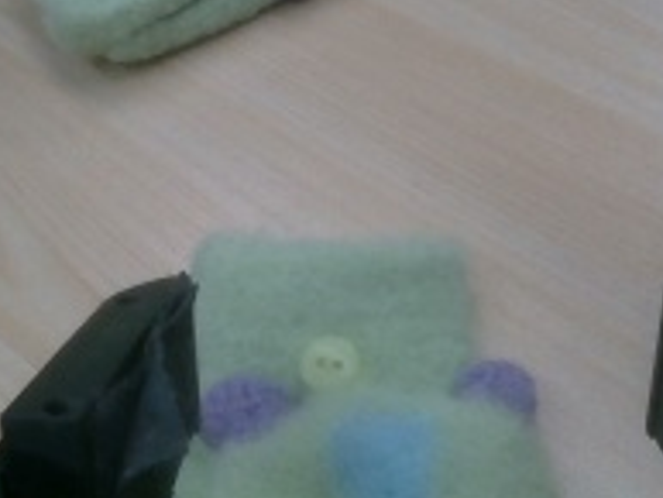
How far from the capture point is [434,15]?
0.213 metres

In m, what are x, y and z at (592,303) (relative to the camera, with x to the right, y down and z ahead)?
(0.055, 0.012, 0.154)

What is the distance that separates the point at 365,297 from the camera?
161mm

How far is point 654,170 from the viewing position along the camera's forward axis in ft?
0.563

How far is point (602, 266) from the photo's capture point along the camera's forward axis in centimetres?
15.9

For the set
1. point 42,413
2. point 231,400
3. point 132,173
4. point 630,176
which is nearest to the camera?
point 42,413

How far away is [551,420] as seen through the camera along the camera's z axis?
0.141m

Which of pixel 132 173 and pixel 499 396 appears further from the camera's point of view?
pixel 132 173

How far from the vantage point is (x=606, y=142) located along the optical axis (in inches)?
7.03

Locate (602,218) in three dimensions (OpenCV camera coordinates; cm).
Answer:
(6.1, -0.7, 16.6)

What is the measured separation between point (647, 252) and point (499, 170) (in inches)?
1.54

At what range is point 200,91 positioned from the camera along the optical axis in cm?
20.9

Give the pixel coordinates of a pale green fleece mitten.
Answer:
(369, 465)

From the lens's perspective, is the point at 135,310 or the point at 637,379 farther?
the point at 637,379

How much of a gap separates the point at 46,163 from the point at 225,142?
49 mm

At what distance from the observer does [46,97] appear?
0.709ft

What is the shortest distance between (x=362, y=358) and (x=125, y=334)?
78 millimetres

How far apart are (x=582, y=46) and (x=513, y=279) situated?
0.252 feet
